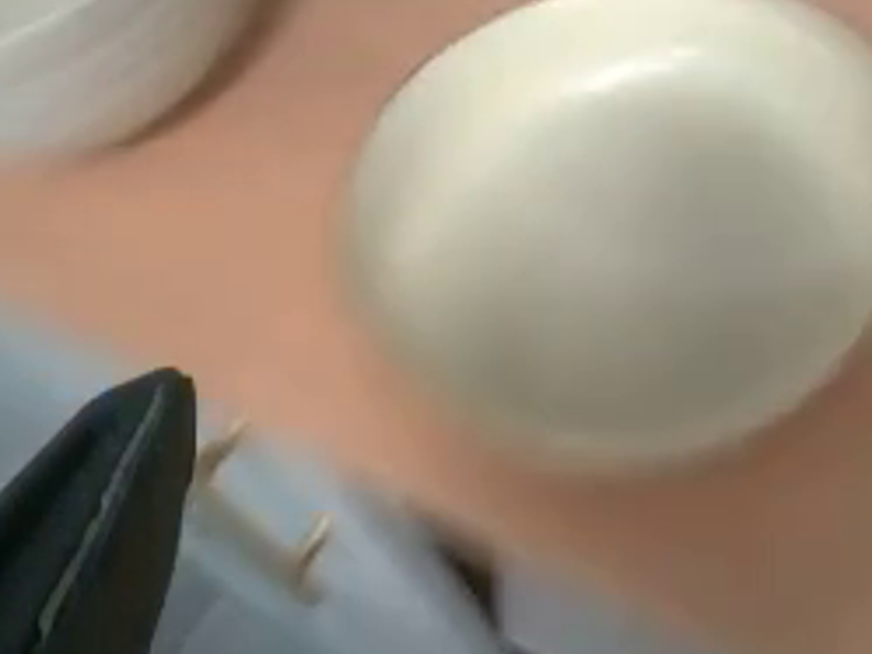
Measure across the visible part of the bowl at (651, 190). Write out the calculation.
Real size: about 13.7 cm
Opposite edges: (459, 410), (812, 7)
Size in pixels = sqrt((812 - 459)^2 + (410 - 7)^2) = 536 px
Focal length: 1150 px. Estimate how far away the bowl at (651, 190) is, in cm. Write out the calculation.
Depth = focal length * real size / size in pixels = 1150 * 13.7 / 536 = 29.4 cm
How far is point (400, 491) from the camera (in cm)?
26.2
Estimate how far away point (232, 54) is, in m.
0.35
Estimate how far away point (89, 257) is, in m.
0.31
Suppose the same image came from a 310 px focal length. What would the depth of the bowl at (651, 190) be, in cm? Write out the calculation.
Depth = focal length * real size / size in pixels = 310 * 13.7 / 536 = 7.9 cm
